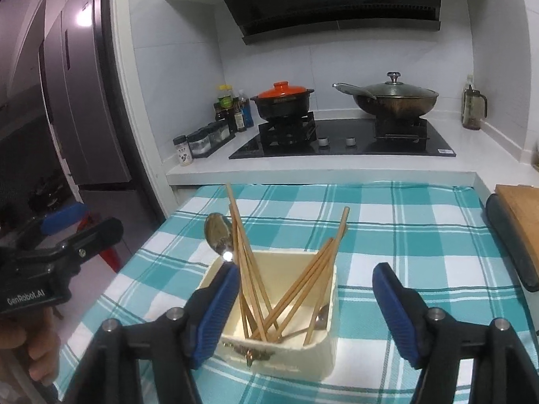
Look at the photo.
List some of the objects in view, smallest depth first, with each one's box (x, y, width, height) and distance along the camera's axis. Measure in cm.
- wooden chopstick: [251, 238, 83, 101]; 28.6 cm
- metal spoon: [204, 212, 30, 49]; 28.8 cm
- wooden chopstick: [226, 183, 46, 131]; 30.6 cm
- spice jar: [173, 135, 19, 31]; 80.4 cm
- spice jar: [187, 127, 24, 31]; 86.0 cm
- black gas stove: [229, 112, 227, 47]; 88.0 cm
- spice jar: [206, 121, 19, 28]; 94.2 cm
- spice jar: [214, 121, 17, 20]; 102.5 cm

